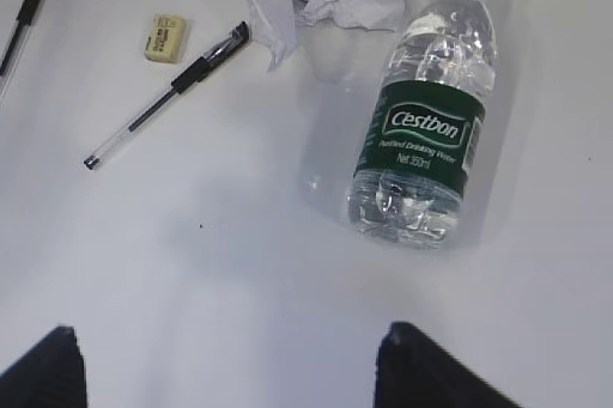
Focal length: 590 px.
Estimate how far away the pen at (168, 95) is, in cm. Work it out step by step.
Physical size: about 14.9 cm
Opposite edges: (85, 165), (248, 29)
Apparent size = sqrt((248 - 85)^2 + (165 - 29)^2) = 212 px
Distance = focal length * physical size / apparent size = 590 * 14.9 / 212 = 41.5 cm
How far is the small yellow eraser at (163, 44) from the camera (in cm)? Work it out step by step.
Physical size: about 3.5 cm
Opposite edges: (159, 61), (172, 15)
Apparent size = sqrt((172 - 159)^2 + (61 - 15)^2) = 48 px
Distance = focal length * physical size / apparent size = 590 * 3.5 / 48 = 43.0 cm
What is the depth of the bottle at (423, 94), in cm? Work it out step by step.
Physical size: about 5.7 cm
Opposite edges: (382, 83), (484, 110)
Apparent size = sqrt((484 - 382)^2 + (110 - 83)^2) = 106 px
Distance = focal length * physical size / apparent size = 590 * 5.7 / 106 = 31.7 cm
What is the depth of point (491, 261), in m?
0.345
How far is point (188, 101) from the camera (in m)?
0.416
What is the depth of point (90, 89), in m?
0.437
